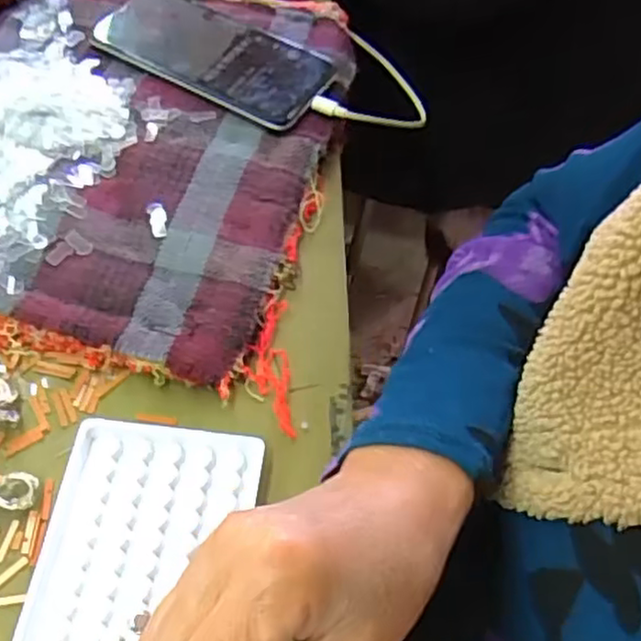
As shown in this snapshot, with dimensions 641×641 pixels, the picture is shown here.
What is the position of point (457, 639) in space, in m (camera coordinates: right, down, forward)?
(0.075, 0.176, 0.349)

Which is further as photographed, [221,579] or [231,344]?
[231,344]

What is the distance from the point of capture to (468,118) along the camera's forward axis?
77.2 centimetres

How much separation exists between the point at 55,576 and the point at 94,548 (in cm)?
2.1

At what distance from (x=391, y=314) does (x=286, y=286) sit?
0.98m

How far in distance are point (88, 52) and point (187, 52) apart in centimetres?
7.0

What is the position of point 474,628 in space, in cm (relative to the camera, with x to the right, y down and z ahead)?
(8.5, 17.0, 35.2)

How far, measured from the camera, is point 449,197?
33.42 inches

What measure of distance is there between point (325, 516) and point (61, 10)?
46.5cm

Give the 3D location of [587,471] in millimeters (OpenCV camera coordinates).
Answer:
(98, 57, 249)

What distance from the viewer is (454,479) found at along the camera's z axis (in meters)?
0.25

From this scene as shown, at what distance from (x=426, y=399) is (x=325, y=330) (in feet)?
0.39

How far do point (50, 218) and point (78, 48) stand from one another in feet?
0.54

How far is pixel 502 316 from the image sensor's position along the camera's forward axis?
32.3 centimetres

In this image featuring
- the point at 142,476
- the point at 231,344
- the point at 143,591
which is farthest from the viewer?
the point at 231,344

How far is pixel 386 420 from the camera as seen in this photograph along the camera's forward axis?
0.28m

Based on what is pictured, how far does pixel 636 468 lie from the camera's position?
0.23m

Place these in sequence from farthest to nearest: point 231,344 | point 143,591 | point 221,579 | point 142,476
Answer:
point 231,344
point 142,476
point 143,591
point 221,579

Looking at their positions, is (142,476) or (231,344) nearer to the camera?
(142,476)

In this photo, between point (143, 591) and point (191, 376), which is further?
point (191, 376)

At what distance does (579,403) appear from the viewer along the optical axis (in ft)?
0.84

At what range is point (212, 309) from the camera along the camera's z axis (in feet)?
1.23

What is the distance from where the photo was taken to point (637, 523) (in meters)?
0.23
